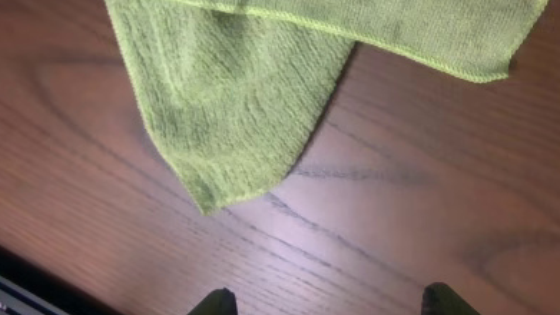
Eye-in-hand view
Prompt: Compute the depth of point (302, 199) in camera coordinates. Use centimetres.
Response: 29.7

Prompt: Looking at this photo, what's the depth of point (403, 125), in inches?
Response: 10.3

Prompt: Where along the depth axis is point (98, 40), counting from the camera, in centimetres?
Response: 32.3

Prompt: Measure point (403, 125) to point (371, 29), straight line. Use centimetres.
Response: 5.7

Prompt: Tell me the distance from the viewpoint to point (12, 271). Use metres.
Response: 0.407

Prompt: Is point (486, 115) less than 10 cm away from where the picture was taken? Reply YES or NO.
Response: NO

